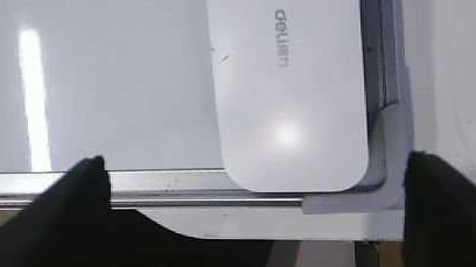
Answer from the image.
how far is the eraser at pixel (285,25) away from the gripper tips
A. 2.8in B. 6.8in C. 4.3in

C

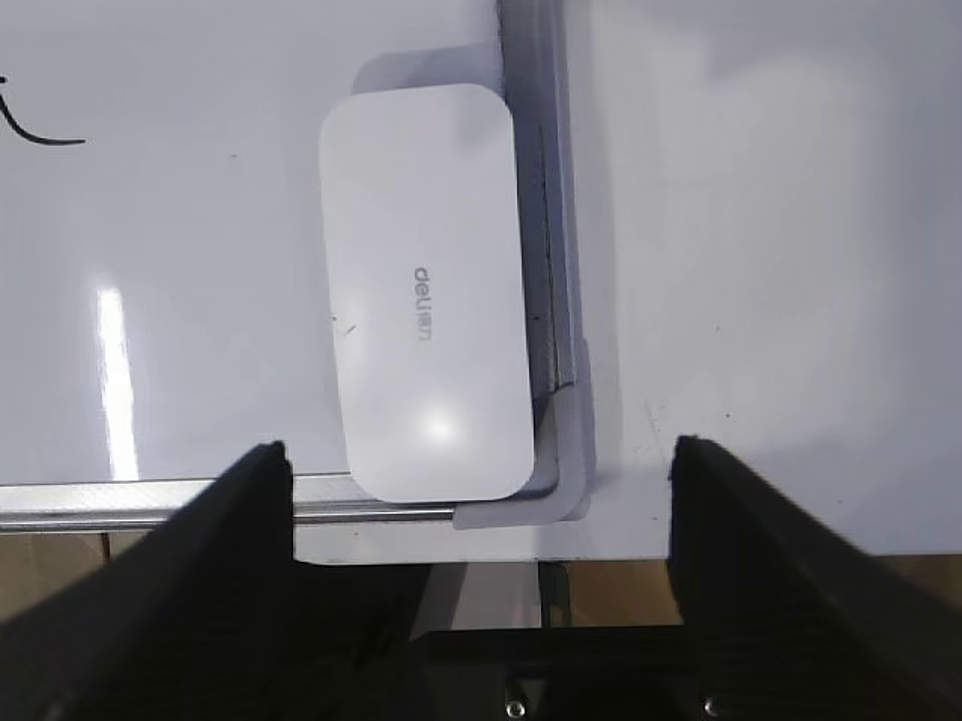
how far is the eraser at pixel (424,353) away from the gripper tips
A. 1.2in B. 4.2in C. 2.2in

B

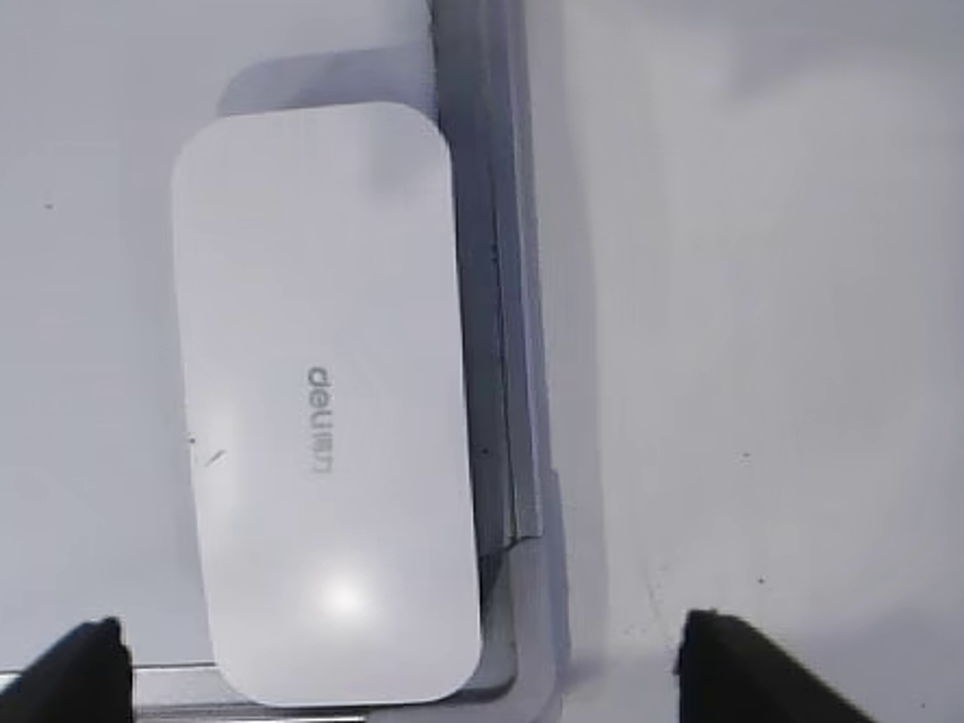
how far is the eraser at pixel (322,404) away from the gripper tips
A. 4.3in B. 6.4in

A

